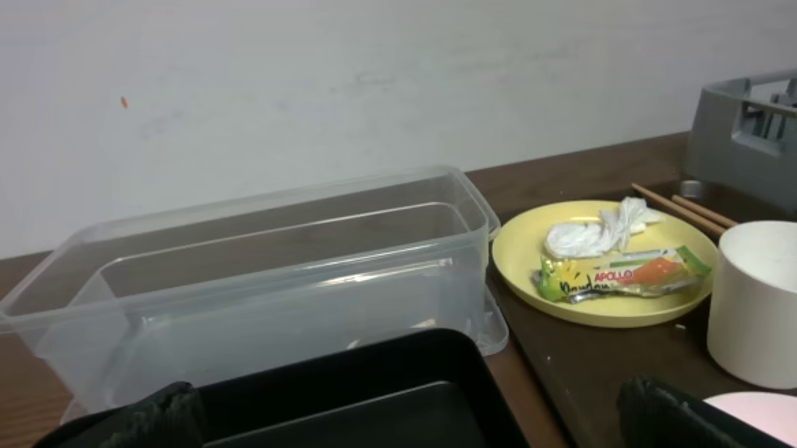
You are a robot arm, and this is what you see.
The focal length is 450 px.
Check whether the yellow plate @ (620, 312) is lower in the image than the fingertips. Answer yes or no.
no
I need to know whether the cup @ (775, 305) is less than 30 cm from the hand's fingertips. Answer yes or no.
yes
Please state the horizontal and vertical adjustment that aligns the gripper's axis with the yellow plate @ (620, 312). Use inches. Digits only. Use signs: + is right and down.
(6.5, 4.9)
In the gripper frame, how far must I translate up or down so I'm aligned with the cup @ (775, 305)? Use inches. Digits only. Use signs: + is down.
2.2
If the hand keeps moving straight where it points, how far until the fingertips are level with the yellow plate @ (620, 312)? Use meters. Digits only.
0.215
